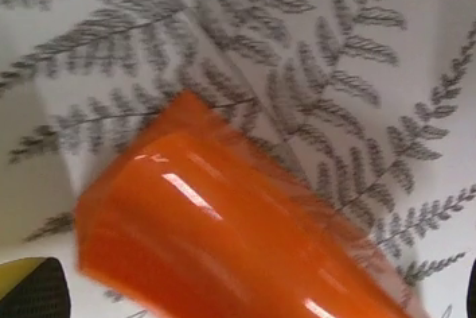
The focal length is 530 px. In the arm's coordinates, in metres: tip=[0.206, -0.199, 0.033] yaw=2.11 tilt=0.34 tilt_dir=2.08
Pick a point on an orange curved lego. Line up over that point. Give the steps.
Orange curved lego: at (194, 225)
Spot straight below the gripper: (267, 280)
Error right in the picture ~ -0.011 m
Error up in the picture ~ 0.011 m
Picture right, in the arm's axes = (cos(yaw), sin(yaw)) = (cos(2.11), sin(2.11)) = (-0.513, 0.858)
Picture up, in the arm's axes = (-sin(yaw), cos(yaw)) = (-0.858, -0.513)
Move = error right * picture right + error up * picture up = -0.011 * (-0.513, 0.858) + 0.011 * (-0.858, -0.513) = (-0.004, -0.015) m
New position = tip + move = (0.206, -0.199) + (-0.004, -0.015) = (0.202, -0.214) m
Length of the move = sqrt((-0.004)**2 + (-0.015)**2) = 0.016 m
Lined up before moving (within 0.02 m)? 0.016 < 0.02, so yes
